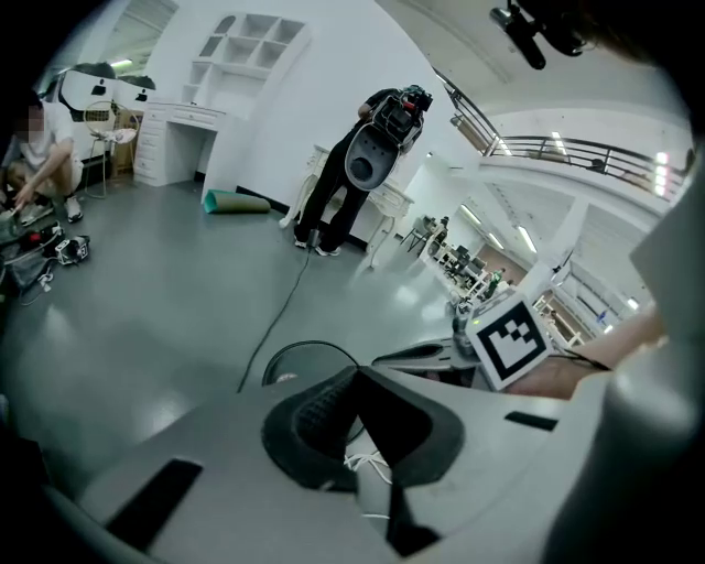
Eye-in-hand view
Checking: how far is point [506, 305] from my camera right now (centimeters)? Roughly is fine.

~12 cm

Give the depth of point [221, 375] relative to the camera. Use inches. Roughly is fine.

~16 in

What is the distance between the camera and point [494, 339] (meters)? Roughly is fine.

~0.12 m

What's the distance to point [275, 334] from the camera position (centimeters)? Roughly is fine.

~62 cm

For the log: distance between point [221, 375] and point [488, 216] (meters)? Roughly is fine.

~7.46 m

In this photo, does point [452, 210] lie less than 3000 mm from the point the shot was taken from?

No

